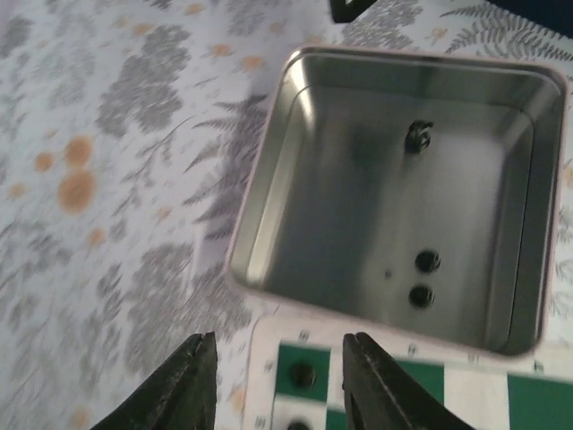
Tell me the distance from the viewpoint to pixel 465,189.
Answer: 11.2 in.
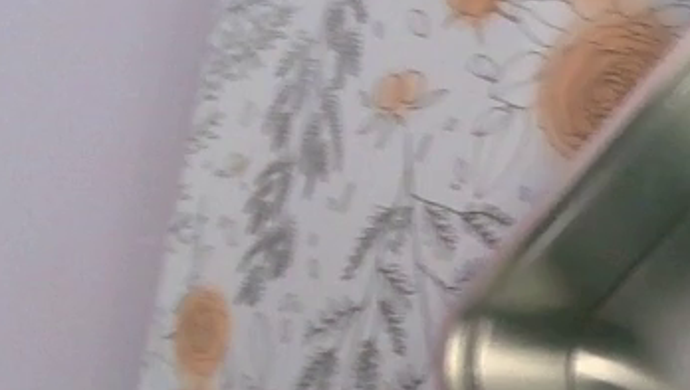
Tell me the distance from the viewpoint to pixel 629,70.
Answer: 8.0 in.
